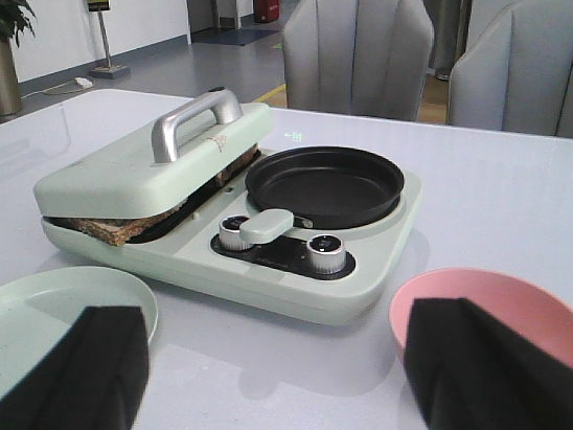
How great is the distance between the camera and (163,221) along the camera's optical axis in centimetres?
50.1

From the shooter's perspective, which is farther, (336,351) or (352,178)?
(352,178)

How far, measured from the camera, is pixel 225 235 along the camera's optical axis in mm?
450

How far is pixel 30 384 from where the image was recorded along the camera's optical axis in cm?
7.5

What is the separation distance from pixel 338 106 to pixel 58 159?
1.22m

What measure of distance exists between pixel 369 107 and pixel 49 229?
1477 millimetres

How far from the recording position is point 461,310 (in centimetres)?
10.0

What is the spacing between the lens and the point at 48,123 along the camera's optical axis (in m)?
0.95

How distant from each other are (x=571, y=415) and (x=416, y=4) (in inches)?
69.26

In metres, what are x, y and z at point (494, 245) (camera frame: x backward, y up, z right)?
(-0.561, -0.032, 0.220)

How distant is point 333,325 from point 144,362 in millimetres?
335

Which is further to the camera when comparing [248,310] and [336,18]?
[336,18]

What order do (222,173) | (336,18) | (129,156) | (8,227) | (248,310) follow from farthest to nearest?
1. (336,18)
2. (8,227)
3. (222,173)
4. (129,156)
5. (248,310)

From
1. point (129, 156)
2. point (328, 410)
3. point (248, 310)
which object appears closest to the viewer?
point (328, 410)

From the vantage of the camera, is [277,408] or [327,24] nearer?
[277,408]

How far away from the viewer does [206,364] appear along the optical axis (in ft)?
1.37

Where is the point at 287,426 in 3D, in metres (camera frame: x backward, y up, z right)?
(-0.369, -0.148, 0.000)

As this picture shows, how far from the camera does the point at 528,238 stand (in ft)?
1.88

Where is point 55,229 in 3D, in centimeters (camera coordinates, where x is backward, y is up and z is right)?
(-50.6, -1.5, -22.9)

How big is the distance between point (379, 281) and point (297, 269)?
66 mm

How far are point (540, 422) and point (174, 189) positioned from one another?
0.41 m

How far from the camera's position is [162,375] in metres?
0.41

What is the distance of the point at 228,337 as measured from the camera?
0.44m
